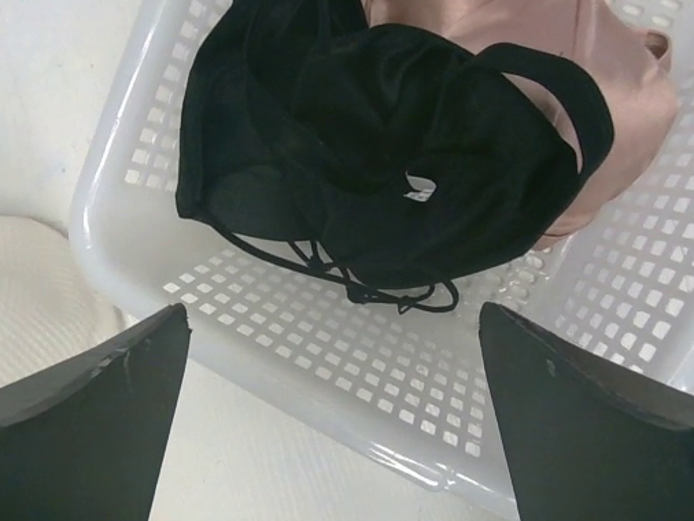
Does the camera see the surface at (685, 486) from a shorter distance than the surface at (362, 487)? True or false?
True.
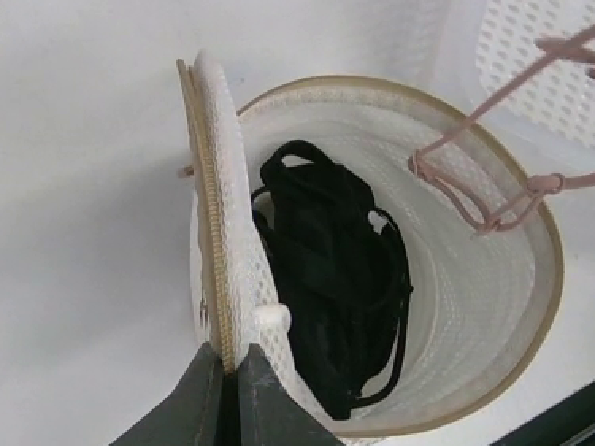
Does the camera see the surface at (154, 349) from a shorter distance than the surface at (297, 140)? True or false?
False.
